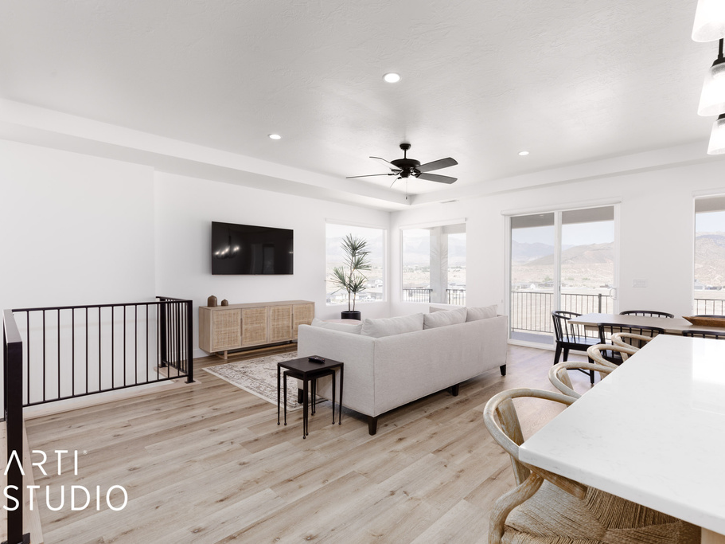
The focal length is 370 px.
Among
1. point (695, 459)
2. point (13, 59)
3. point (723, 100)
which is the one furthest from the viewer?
point (13, 59)

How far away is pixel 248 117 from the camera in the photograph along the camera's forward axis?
152 inches

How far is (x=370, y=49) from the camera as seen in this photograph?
8.67 ft

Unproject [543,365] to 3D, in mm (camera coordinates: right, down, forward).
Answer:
(2441, 1260, 4900)

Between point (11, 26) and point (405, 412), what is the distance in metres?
3.98

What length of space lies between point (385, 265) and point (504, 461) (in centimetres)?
630

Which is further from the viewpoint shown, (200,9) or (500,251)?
(500,251)

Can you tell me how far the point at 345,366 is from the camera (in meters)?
3.15

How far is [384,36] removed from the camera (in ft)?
8.18

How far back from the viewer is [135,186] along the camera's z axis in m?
4.91

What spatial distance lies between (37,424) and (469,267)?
20.4 ft

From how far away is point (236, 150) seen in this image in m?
4.99

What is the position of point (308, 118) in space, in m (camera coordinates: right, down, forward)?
(-0.55, -1.59, 3.88)

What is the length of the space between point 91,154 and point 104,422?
3082 millimetres

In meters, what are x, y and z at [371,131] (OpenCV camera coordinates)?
(0.10, -1.58, 4.17)

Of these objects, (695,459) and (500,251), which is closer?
(695,459)

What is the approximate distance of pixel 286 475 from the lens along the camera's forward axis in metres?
2.35

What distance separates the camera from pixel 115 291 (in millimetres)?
4763

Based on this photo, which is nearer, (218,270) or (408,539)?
(408,539)

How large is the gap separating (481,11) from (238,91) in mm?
2116

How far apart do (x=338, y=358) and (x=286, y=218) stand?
4.08m

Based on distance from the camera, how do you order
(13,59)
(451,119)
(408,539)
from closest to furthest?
(408,539), (13,59), (451,119)

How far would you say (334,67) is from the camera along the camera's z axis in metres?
2.88
